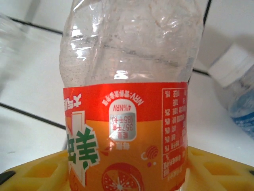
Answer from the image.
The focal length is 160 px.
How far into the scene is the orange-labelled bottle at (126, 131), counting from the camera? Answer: approx. 0.056 meters
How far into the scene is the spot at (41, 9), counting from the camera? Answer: approx. 0.190 meters
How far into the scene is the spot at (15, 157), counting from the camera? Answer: approx. 0.167 meters
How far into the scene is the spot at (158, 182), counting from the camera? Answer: approx. 0.059 meters
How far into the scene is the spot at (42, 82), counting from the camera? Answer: approx. 0.176 meters
